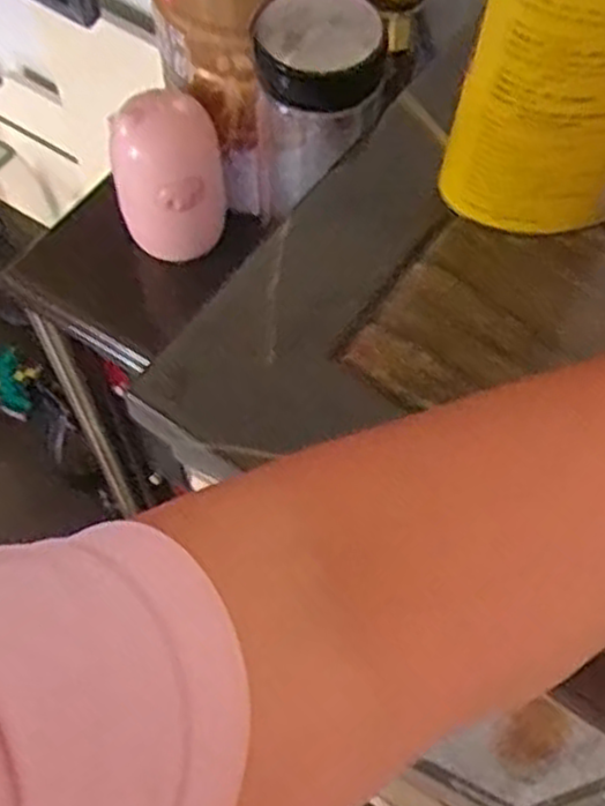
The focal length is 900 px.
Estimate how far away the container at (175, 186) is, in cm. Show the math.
Opposite edges: (153, 89), (183, 263)
True size ≈ 10.8 cm
Apparent size = √((183 − 153)² + (263 − 89)²) = 177 px
Distance from the camera = focal length × true size ÷ apparent size = 900 × 10.8 ÷ 177 = 54.9 cm
